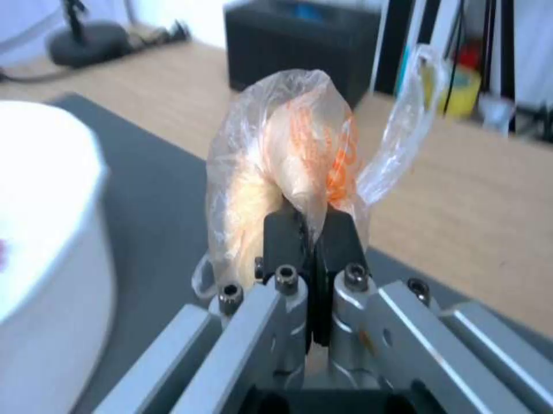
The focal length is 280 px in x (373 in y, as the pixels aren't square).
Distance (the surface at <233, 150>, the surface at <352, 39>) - 252 mm.
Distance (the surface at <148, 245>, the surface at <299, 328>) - 207 mm.
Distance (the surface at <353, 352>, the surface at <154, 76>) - 514 mm.
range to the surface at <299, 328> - 90 mm.
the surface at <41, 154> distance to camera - 217 mm.
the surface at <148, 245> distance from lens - 254 mm.
